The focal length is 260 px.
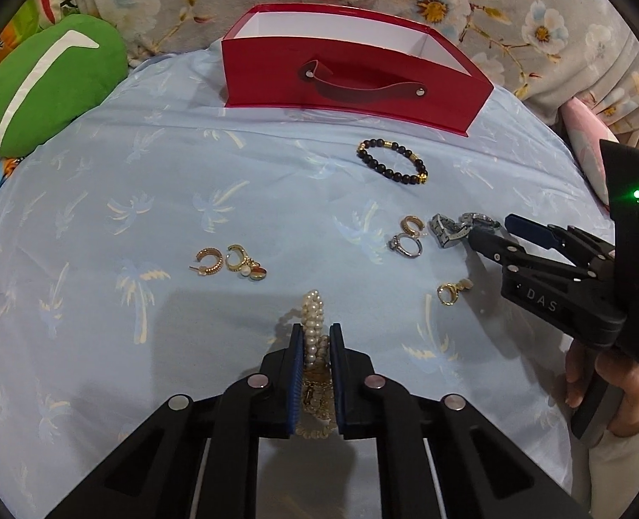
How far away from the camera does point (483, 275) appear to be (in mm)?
171

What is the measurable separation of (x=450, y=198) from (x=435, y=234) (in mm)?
55

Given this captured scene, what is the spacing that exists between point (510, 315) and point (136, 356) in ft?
0.82

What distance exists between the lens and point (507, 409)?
11.7 cm

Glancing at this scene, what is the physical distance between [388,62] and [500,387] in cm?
30.9

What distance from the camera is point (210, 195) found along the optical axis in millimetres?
179

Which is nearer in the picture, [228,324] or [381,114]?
[228,324]

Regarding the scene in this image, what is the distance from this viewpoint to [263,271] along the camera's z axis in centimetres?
15.0

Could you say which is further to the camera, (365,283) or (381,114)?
(381,114)

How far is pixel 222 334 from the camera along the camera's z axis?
12.8 cm

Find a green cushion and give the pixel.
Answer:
(49,81)

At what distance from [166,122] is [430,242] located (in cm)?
29.8

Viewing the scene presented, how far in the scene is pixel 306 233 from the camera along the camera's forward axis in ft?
0.56

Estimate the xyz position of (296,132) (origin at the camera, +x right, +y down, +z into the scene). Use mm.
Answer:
(-21, -121, 228)

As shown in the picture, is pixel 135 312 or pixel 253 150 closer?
pixel 135 312

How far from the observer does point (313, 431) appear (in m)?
0.10

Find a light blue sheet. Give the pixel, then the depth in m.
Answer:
(231, 191), 0.182 m

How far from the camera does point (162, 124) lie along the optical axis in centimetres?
22.8

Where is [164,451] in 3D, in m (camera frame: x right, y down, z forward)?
(-0.036, 0.045, 0.041)
